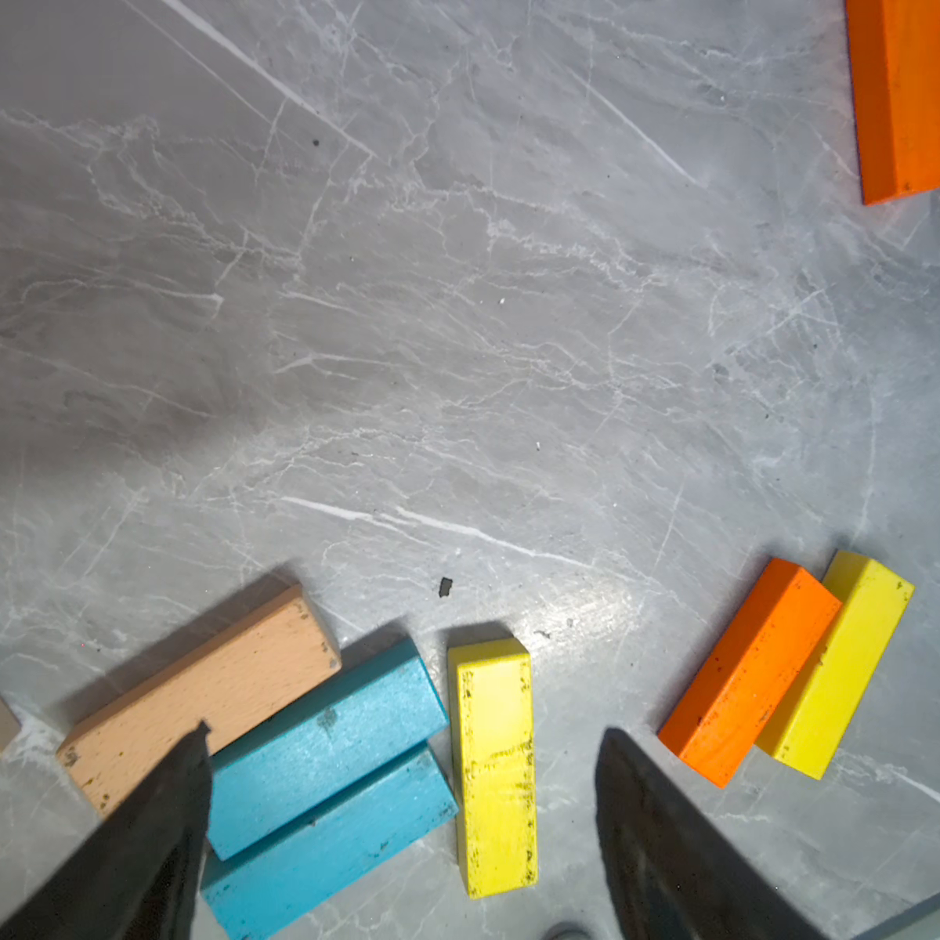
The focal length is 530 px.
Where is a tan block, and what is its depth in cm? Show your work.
Position in the image: (203, 691)
Opposite edges: (172, 663), (225, 746)
Apparent size = sqrt((225 - 172)^2 + (746 - 663)^2) = 98 px
Actual size ≈ 3.2 cm
Depth = focal length * actual size / apparent size = 530 * 3.2 / 98 = 17.3 cm
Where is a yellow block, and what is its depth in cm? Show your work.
Position in the image: (493, 765)
Opposite edges: (488, 641), (499, 893)
Apparent size = sqrt((499 - 488)^2 + (893 - 641)^2) = 252 px
Actual size ≈ 9.4 cm
Depth = focal length * actual size / apparent size = 530 * 9.4 / 252 = 19.8 cm
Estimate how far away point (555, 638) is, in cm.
21.3
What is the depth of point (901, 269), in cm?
22.5
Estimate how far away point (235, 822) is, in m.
0.178
